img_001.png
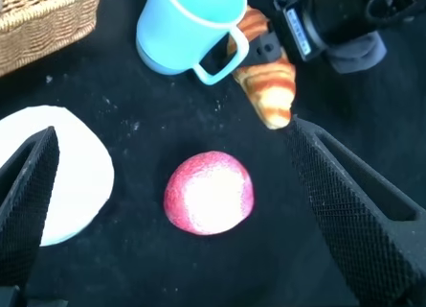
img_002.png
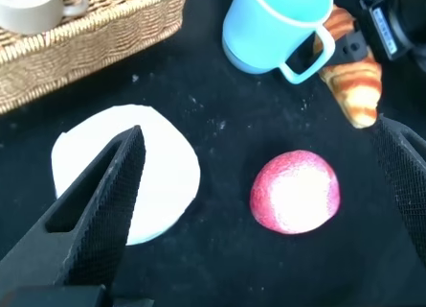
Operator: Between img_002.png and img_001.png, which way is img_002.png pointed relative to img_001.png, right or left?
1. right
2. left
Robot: 2
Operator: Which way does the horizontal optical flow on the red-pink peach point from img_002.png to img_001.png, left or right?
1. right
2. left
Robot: 2
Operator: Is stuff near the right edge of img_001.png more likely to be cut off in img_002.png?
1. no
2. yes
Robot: 2
